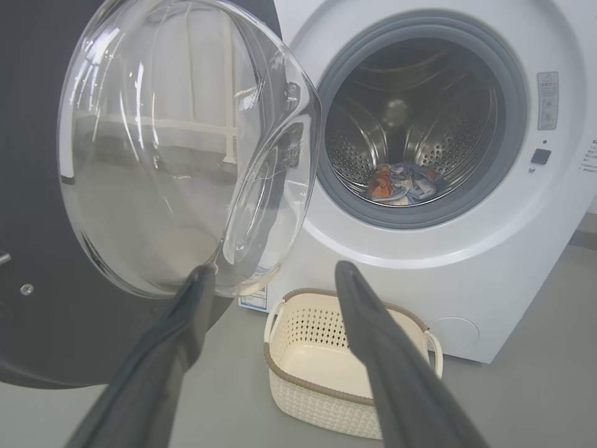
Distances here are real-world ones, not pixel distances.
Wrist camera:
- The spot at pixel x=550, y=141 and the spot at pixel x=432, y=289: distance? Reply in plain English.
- approx 29.9 centimetres
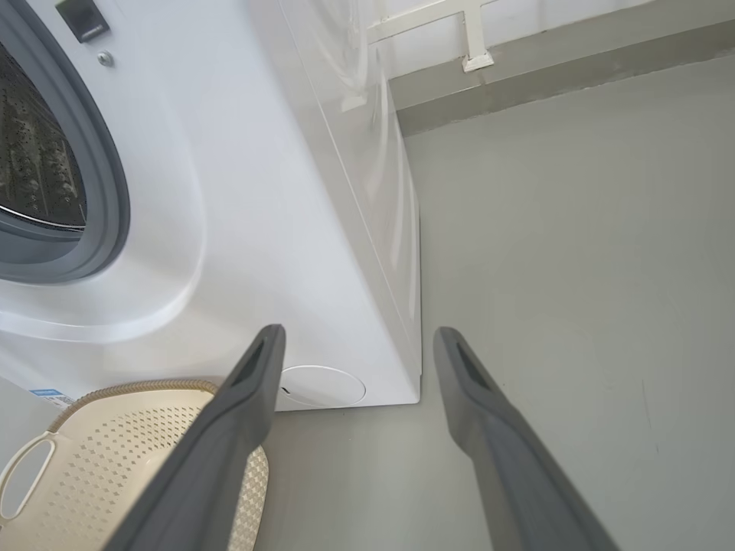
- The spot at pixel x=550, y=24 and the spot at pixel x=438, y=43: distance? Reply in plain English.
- approx 27.9 centimetres
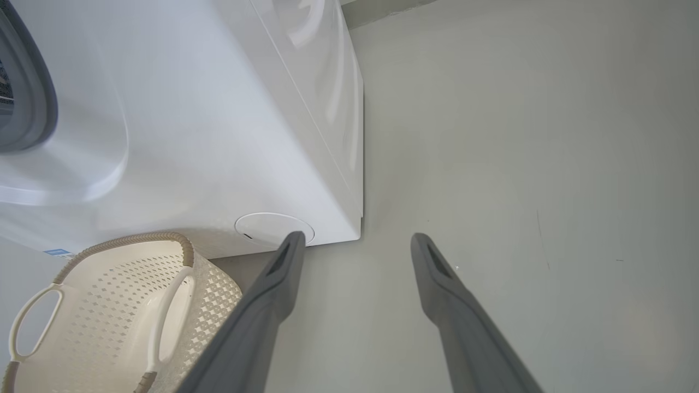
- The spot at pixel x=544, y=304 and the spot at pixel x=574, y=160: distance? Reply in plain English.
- approx 20.5 centimetres
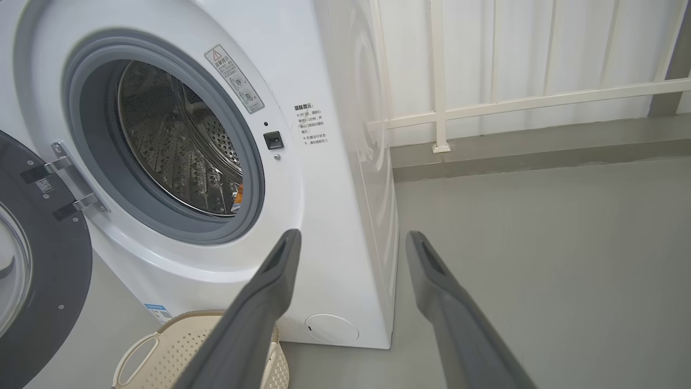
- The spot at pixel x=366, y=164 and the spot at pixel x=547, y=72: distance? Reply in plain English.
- approx 92.5 centimetres
